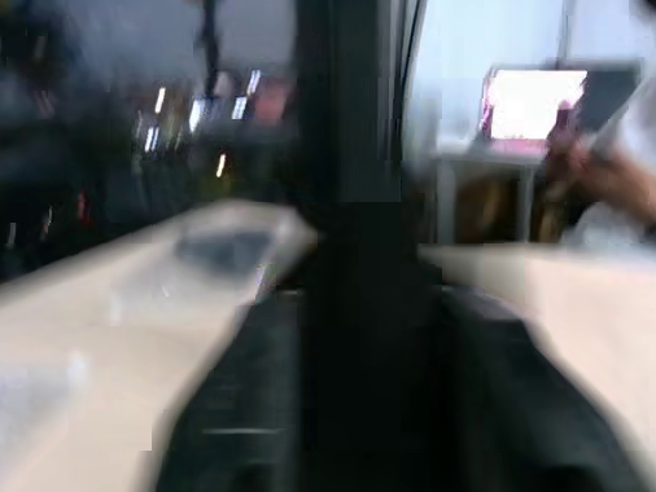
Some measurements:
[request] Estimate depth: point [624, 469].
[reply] 2.4 inches
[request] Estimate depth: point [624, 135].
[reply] 40.3 inches
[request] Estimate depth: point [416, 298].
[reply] 3.7 inches
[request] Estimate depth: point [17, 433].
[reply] 13.5 inches
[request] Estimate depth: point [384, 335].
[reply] 3.5 inches
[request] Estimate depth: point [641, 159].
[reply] 38.6 inches
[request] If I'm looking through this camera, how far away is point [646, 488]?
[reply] 2.3 inches
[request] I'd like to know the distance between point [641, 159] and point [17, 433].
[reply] 42.0 inches
